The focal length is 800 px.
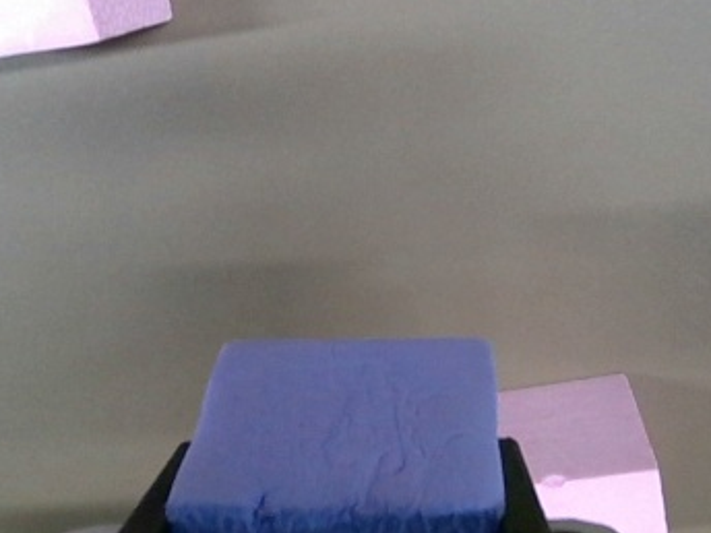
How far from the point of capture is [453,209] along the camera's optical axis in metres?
0.294

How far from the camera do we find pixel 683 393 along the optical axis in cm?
31.0

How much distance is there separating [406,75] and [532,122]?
48mm

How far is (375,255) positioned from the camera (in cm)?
30.5

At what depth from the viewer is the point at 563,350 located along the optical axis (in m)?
0.310

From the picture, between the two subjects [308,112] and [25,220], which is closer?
[308,112]

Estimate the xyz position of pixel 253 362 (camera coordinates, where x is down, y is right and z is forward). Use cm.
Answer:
(2.0, -2.1, 17.2)

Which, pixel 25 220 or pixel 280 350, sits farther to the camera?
pixel 25 220

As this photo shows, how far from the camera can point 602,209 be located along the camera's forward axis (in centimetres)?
28.6

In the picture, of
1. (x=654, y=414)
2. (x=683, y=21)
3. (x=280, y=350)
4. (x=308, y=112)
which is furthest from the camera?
(x=654, y=414)

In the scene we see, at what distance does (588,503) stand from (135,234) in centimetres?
19.1

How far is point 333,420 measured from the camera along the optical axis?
0.494 feet

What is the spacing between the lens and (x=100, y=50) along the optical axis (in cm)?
28.9

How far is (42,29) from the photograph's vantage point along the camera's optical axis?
0.230m

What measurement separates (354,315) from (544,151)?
0.097m

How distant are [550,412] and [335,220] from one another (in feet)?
0.354

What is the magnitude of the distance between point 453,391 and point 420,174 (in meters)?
0.145

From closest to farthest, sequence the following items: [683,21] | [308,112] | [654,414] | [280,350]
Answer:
[280,350] → [683,21] → [308,112] → [654,414]

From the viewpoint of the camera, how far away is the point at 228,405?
0.157 meters

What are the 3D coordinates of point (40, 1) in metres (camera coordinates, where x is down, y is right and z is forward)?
(-0.076, -0.090, 0.227)

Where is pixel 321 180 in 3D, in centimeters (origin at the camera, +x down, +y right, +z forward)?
(-3.2, -1.2, 29.7)

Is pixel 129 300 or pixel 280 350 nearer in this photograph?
pixel 280 350

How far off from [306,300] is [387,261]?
36mm
